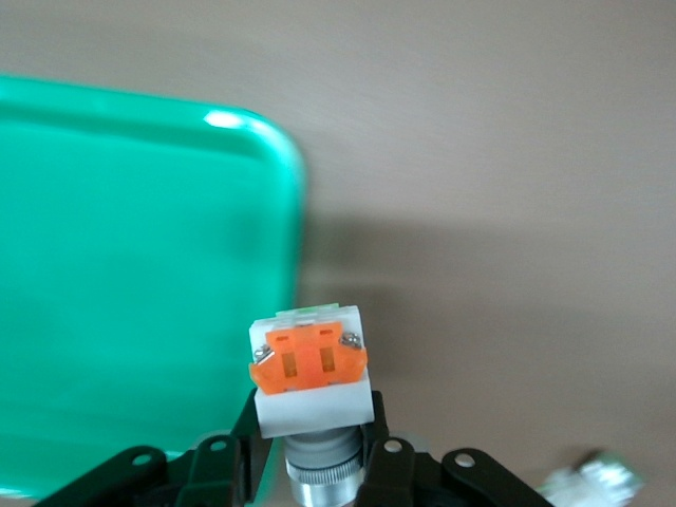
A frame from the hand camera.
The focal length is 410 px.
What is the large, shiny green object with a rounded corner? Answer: It looks like a green plastic tray.
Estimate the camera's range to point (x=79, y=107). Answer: approximately 22.7 centimeters
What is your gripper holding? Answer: A white part with an orange piece
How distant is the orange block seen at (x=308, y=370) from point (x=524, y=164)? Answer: approximately 19.1 centimeters
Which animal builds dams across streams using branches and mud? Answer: The beaver
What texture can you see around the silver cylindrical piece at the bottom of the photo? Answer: It has a band of fine ridges around it.
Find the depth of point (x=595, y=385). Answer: approximately 27.1 centimeters
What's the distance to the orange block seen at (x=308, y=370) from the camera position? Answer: approximately 12.7 centimeters
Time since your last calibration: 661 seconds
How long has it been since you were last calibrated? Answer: 661 seconds
